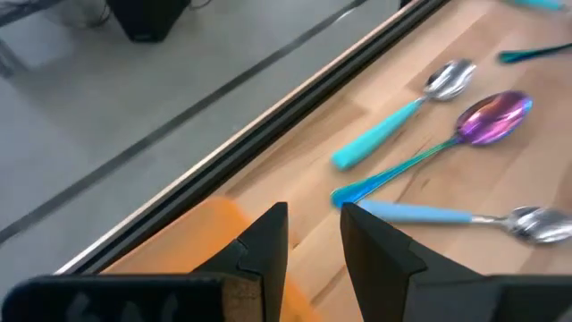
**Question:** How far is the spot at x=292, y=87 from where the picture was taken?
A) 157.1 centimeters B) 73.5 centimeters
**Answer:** A

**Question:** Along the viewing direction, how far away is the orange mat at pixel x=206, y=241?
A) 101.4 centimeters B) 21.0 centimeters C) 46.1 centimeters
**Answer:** B

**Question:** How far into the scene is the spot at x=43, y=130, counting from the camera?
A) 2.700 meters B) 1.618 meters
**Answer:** B

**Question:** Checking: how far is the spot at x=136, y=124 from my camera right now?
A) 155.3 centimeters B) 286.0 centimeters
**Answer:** A

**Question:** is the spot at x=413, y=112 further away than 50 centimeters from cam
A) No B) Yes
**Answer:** A

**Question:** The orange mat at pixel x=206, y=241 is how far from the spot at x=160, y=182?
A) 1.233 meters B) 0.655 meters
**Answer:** A

